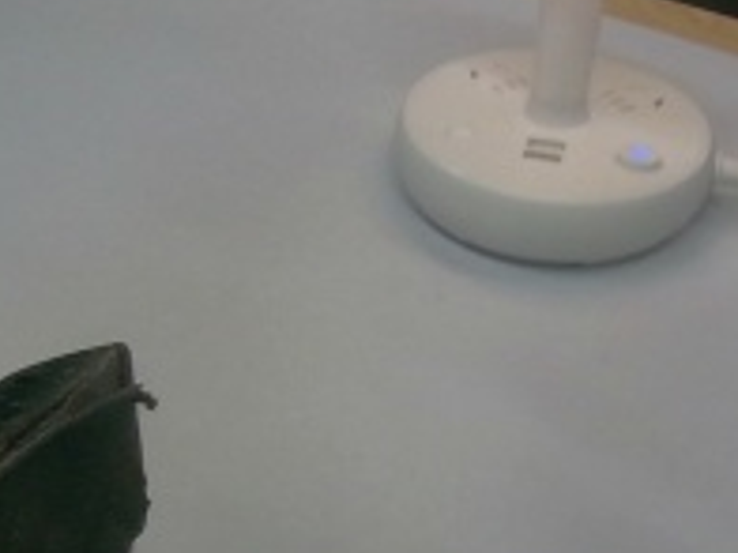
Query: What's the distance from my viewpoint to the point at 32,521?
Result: 6.8cm
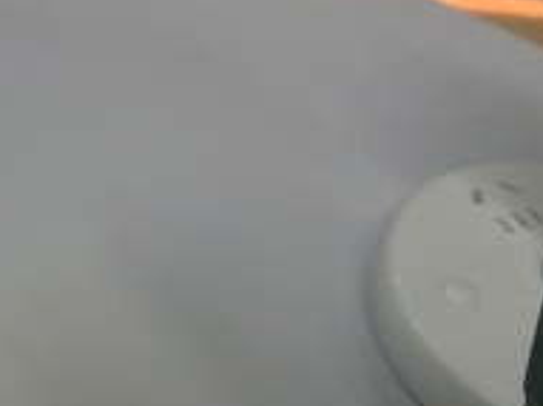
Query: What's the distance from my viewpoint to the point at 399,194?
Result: 27.5cm
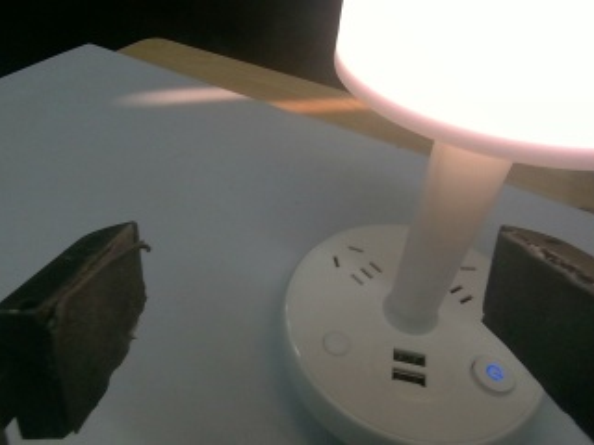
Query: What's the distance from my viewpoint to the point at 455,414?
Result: 15.4cm
